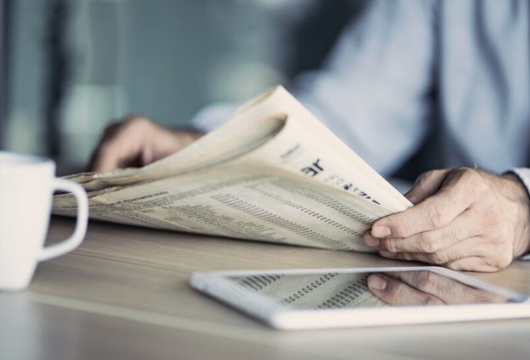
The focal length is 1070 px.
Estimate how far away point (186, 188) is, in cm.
89.0
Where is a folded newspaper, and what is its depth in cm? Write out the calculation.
Pixel: (251, 184)
Endpoints: (53, 200), (404, 197)
Size in pixels = √((404 − 53)² + (200 − 197)²) = 351 px
Physical size ≈ 29.1 cm
Depth = focal length × physical size ÷ size in pixels = 1070 × 29.1 ÷ 351 = 88.7 cm
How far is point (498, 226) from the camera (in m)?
1.008
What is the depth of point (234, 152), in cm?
82.7
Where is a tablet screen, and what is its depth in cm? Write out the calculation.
Pixel: (361, 290)
Endpoints: (233, 286), (519, 300)
Size in pixels = √((519 − 233)² + (300 − 286)²) = 286 px
Physical size ≈ 21.4 cm
Depth = focal length × physical size ÷ size in pixels = 1070 × 21.4 ÷ 286 = 80.1 cm
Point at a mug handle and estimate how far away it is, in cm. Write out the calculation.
Pixel: (78, 224)
Endpoints: (61, 254), (78, 184)
Size in pixels = √((78 − 61)² + (254 − 184)²) = 72 px
Physical size ≈ 5.3 cm
Depth = focal length × physical size ÷ size in pixels = 1070 × 5.3 ÷ 72 = 78.8 cm
